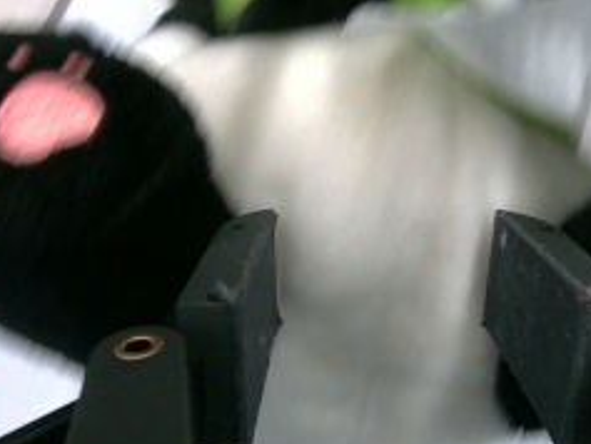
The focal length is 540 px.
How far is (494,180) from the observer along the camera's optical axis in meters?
0.095

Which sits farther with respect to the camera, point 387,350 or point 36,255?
point 387,350

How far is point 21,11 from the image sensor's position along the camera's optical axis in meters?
0.262

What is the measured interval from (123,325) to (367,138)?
60 mm

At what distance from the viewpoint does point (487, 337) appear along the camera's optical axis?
0.096 metres

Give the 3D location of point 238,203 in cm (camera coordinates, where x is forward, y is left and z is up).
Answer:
(10.6, 1.1, 0.4)

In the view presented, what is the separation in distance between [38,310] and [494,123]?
88 millimetres

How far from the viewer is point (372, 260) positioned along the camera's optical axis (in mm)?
108

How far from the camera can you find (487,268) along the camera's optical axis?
0.305 feet

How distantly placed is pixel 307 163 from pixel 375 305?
3.1 cm

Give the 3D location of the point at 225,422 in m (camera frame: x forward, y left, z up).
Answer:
(0.069, 0.009, -0.025)

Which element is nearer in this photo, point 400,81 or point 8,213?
point 8,213

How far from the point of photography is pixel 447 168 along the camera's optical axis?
10.9cm

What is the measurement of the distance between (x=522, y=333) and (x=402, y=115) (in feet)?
0.173

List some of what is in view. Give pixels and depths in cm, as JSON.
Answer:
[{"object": "plush panda", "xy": [357, 205], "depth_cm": 10.7}]

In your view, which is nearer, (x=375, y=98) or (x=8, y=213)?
(x=8, y=213)

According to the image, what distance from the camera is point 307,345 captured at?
104mm

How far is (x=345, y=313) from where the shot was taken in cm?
10.4
